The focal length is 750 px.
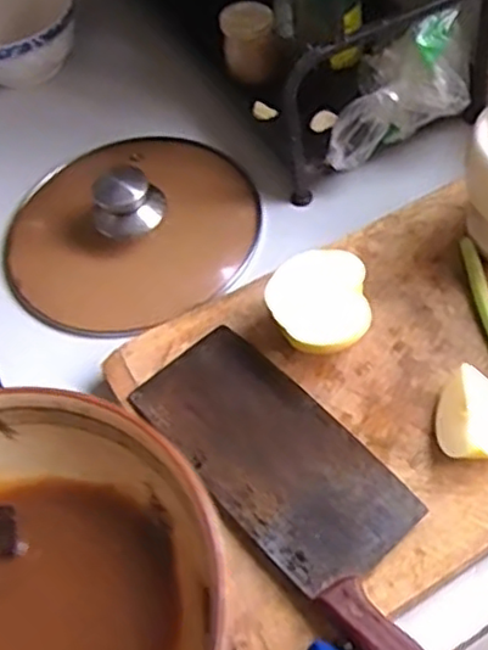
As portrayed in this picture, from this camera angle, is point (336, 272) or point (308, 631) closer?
point (308, 631)

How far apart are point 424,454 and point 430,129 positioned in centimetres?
35.2

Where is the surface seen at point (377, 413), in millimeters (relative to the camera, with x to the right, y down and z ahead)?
(103, 67, 570)

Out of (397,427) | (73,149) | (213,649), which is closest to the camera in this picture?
(213,649)

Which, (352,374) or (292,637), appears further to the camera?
(352,374)

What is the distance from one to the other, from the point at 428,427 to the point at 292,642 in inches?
6.92

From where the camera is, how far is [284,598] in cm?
50.2

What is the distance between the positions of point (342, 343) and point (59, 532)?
0.252 m

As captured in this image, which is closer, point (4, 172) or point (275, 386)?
point (275, 386)

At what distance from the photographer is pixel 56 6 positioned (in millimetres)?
899

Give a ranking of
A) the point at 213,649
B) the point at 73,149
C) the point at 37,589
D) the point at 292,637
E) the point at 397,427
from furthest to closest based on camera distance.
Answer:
1. the point at 73,149
2. the point at 397,427
3. the point at 292,637
4. the point at 37,589
5. the point at 213,649

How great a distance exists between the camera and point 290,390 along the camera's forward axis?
588 millimetres

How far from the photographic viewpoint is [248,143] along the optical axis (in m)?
0.898

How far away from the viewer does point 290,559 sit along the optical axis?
506 mm

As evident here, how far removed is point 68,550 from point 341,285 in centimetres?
28.0

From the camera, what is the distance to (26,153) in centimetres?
82.3

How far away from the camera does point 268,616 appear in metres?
0.498

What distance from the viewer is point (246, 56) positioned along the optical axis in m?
0.759

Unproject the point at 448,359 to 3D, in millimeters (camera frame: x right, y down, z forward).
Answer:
(163, 27, 585)

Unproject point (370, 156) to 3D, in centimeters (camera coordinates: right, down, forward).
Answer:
(12.4, -16.5, 71.0)

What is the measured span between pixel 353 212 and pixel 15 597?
0.478 meters

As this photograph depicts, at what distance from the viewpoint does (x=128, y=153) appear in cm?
79.2

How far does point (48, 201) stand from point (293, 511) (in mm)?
435
